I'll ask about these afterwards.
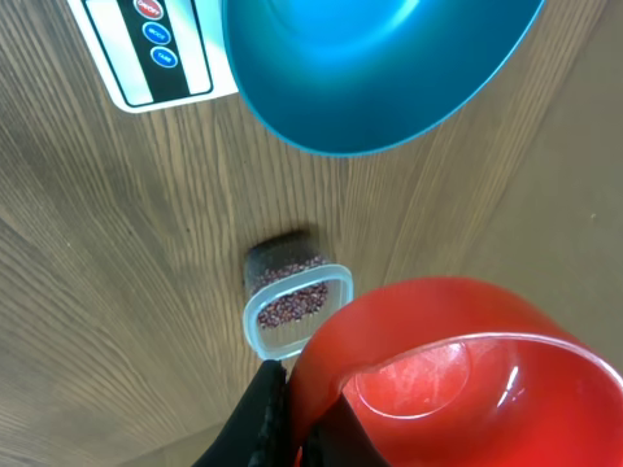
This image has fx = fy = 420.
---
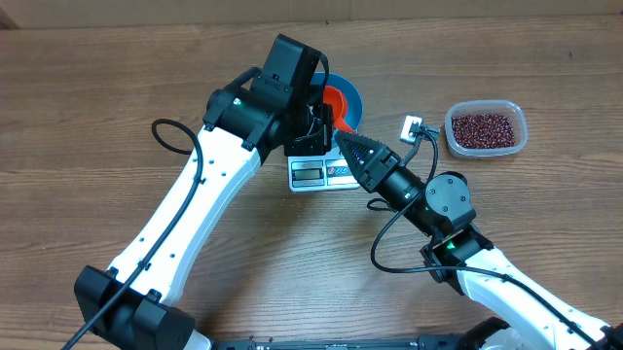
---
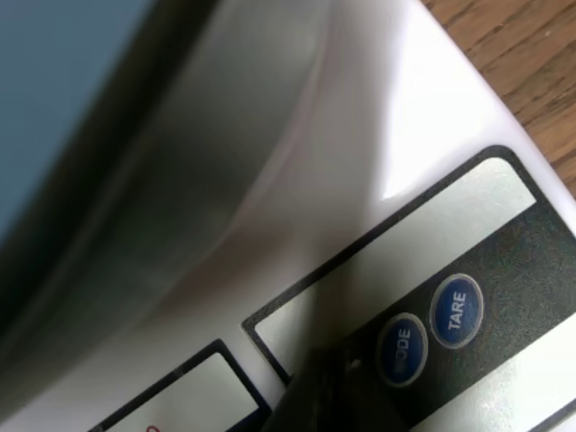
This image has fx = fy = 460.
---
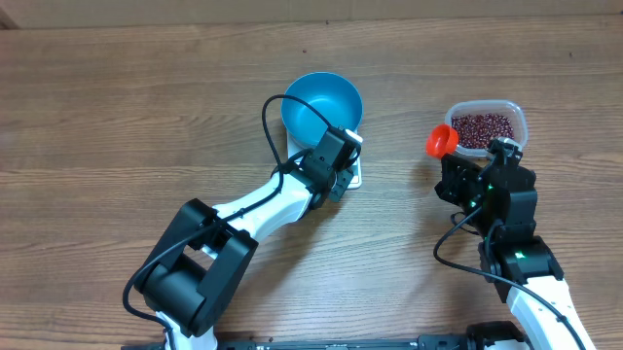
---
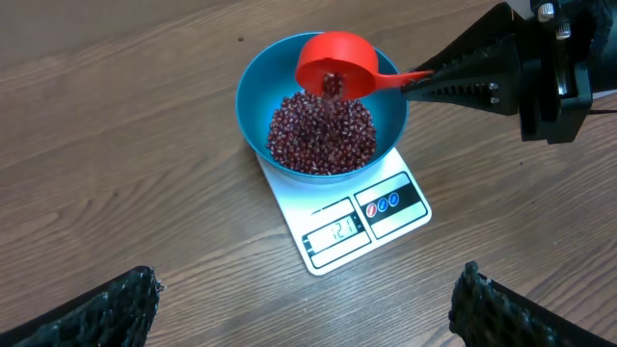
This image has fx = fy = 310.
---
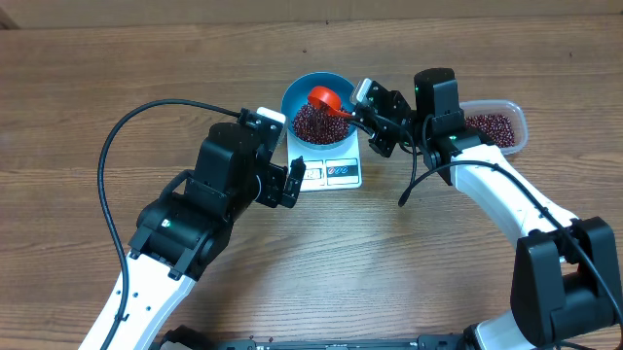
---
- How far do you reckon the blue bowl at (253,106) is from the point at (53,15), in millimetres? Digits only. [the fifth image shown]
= 416
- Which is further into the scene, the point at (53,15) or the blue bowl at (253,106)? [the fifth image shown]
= point at (53,15)
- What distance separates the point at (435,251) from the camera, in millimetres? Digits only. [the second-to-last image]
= 347
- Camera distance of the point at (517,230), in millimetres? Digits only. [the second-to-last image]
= 355
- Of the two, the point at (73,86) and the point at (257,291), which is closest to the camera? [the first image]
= point at (73,86)
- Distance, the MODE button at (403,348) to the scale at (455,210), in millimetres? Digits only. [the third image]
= 31
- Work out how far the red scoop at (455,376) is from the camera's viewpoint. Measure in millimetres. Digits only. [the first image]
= 103
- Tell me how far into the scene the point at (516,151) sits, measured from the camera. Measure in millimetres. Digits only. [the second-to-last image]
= 393
